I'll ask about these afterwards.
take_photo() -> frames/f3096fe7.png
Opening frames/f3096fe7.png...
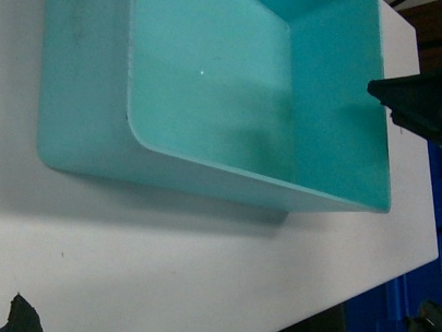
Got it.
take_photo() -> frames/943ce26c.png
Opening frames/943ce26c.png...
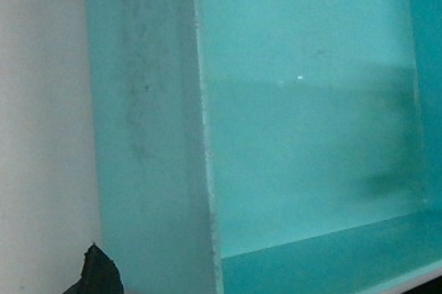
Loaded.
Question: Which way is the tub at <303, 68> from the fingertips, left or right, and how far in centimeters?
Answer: left by 0.6

